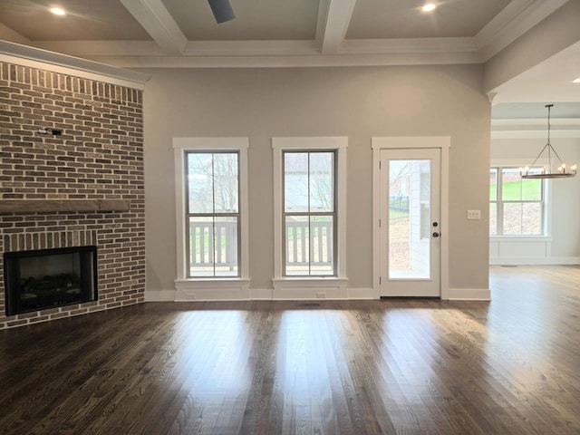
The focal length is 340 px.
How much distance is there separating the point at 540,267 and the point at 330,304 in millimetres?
5441

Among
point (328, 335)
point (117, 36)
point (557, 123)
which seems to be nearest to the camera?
point (328, 335)

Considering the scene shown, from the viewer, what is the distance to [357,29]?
407 centimetres

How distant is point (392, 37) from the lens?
4301 mm

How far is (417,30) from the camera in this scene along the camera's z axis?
4121mm

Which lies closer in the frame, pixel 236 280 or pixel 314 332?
pixel 314 332

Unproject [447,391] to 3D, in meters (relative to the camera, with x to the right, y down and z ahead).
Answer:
(1.09, 1.20, 2.38)

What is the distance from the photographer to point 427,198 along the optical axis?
4.64 m

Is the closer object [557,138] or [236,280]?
[236,280]

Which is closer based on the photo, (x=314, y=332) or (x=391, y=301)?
(x=314, y=332)

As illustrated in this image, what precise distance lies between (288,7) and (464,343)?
3782 mm

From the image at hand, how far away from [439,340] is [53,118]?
15.6 feet

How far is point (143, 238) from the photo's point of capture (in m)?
4.58

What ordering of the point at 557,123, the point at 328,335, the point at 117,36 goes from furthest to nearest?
the point at 557,123 > the point at 117,36 > the point at 328,335

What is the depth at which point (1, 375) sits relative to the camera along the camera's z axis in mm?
2613

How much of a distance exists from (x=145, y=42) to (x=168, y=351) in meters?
3.75

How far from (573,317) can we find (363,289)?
7.74 feet

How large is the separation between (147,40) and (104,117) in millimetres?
1123

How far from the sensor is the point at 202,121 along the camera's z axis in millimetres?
4574

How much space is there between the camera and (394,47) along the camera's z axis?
14.4 feet

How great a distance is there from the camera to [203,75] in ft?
14.9

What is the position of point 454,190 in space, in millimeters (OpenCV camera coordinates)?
(2198, -357, 4590)

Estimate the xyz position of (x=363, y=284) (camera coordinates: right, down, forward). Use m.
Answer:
(1.01, 0.91, 4.68)
